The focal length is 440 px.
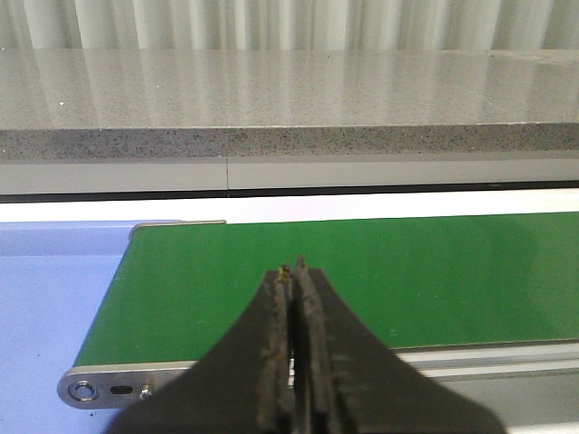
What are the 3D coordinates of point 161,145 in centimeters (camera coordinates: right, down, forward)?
(-15.4, -6.2, 53.1)

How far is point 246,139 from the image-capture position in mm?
535

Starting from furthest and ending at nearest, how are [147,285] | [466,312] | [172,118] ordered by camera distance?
1. [172,118]
2. [147,285]
3. [466,312]

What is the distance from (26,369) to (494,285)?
0.335 m

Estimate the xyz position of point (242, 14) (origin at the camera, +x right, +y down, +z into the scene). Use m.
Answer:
(-0.113, -0.426, 1.042)

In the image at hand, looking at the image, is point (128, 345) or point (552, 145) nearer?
point (128, 345)

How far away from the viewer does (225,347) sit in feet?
0.262

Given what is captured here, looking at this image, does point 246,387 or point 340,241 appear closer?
point 246,387

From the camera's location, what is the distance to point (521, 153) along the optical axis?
58.3 centimetres

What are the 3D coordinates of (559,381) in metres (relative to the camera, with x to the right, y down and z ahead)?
(0.163, 0.111, 0.270)

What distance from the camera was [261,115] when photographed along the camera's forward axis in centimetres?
57.0

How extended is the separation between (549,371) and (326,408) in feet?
0.850

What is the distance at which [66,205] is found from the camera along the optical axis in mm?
547

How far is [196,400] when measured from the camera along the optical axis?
2.41 inches

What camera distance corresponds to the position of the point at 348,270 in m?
0.318

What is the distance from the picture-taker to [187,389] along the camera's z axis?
0.064m

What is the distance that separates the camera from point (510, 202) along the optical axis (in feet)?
1.804

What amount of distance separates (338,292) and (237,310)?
0.223ft

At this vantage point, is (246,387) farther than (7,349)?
No

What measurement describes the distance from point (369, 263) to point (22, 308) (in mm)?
292

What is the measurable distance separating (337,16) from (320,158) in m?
0.642

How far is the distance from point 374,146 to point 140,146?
0.283 metres

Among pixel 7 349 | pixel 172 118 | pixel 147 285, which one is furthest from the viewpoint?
pixel 172 118
